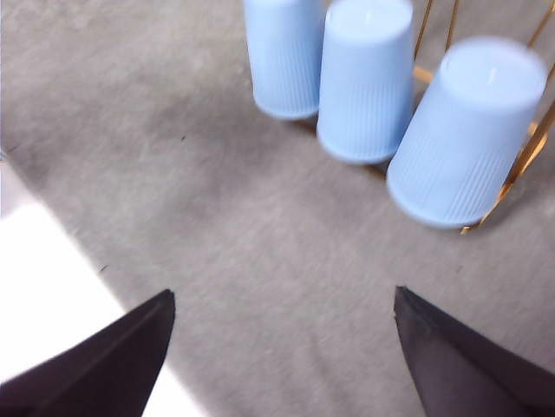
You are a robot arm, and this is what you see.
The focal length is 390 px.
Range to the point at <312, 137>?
approximately 40.0 cm
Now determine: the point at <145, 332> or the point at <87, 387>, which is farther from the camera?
the point at <145, 332>
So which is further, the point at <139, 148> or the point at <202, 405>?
the point at <139, 148>
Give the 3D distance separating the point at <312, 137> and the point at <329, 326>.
approximately 18.9 cm
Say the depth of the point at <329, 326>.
approximately 30.9 cm
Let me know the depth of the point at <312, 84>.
approximately 33.2 cm
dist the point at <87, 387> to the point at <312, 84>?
approximately 29.7 cm
